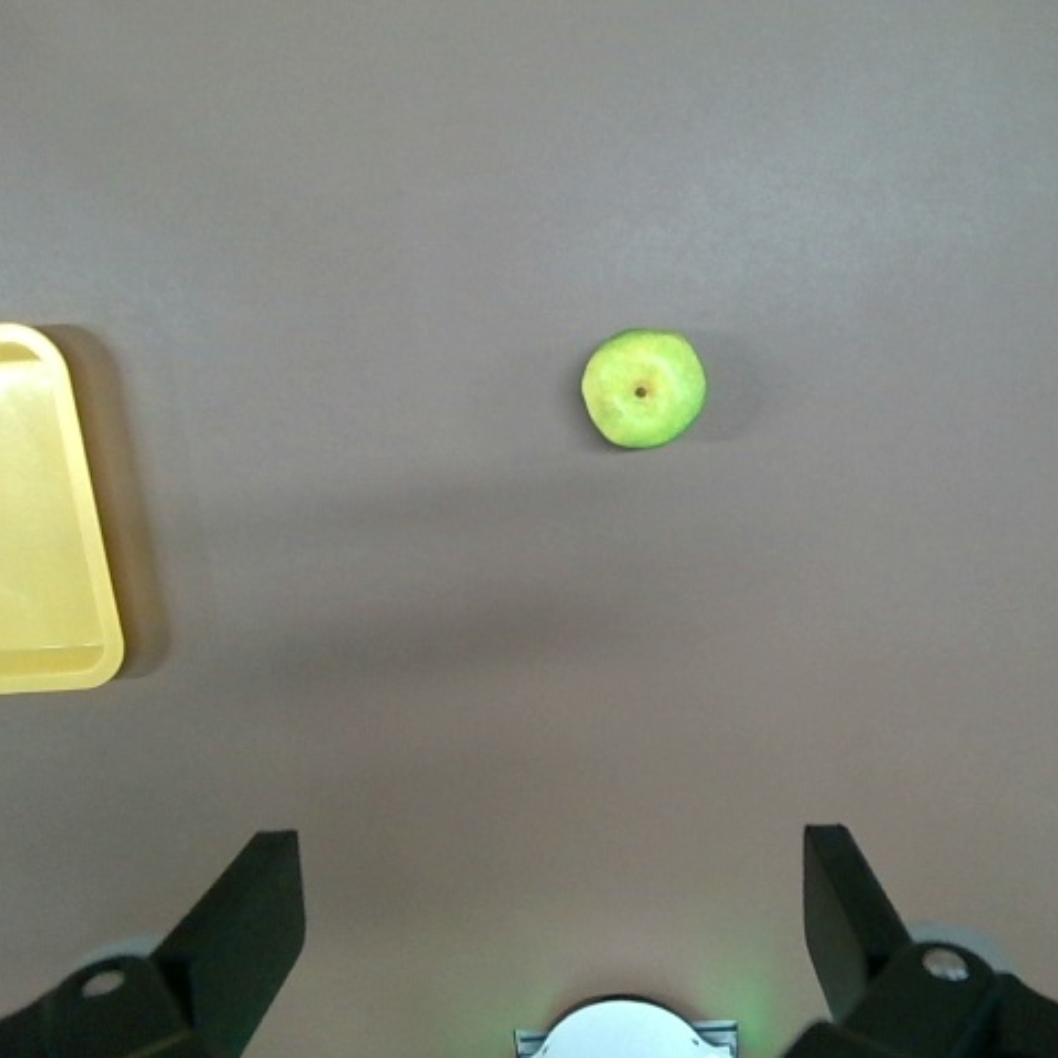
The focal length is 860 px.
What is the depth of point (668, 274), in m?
0.572
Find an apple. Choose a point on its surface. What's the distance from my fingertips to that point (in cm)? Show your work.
Where the fingertips would meet: at (553, 843), depth ≈ 16.4 cm
Apple: at (644, 380), depth ≈ 52.4 cm
Forward = object depth - fingertip depth = 52.4 - 16.4 = 36.0 cm
Right of the fingertips ≈ 3.2 cm
Down from the fingertips ≈ -15.3 cm
Straight-line distance = √(forward² + right² + down²) = √(36.0² + 3.2² + (-15.3)²) = 39.2 cm
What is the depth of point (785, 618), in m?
0.620
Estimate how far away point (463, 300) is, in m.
0.580
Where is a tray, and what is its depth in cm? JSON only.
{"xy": [9, 607], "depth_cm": 63.7}
